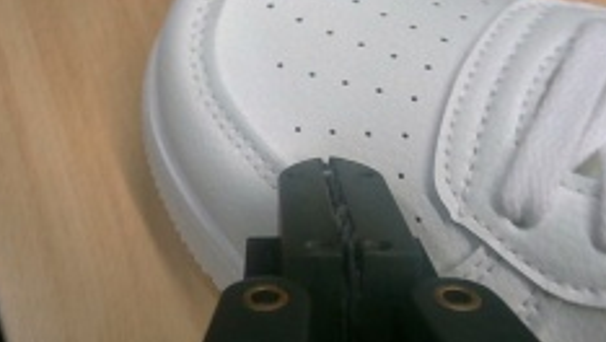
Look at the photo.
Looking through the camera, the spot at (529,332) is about 65 mm away.
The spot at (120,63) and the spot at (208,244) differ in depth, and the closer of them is the spot at (208,244).
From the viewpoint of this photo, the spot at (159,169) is 154 mm away.
